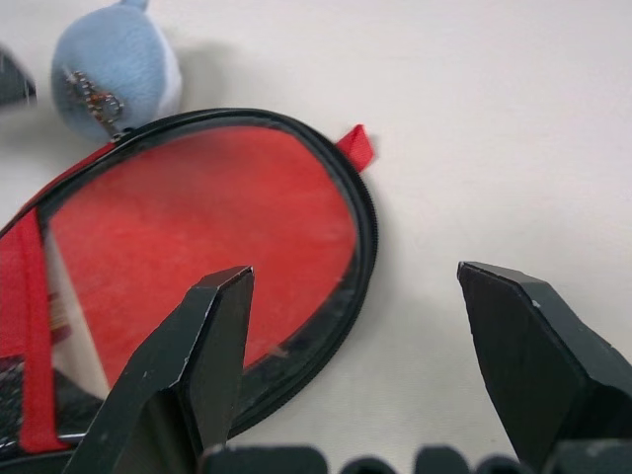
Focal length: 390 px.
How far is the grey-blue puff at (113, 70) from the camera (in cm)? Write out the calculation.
Physical span ~ 7.2 cm
Opposite edges: (52, 98), (170, 46)
Span in the image = sqrt((170 - 52)**2 + (98 - 46)**2) = 129 px
Depth = focal length * physical span / span in the image = 390 * 7.2 / 129 = 21.8 cm
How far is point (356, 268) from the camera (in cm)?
16.4
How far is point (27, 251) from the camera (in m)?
0.196
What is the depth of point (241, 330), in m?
0.088
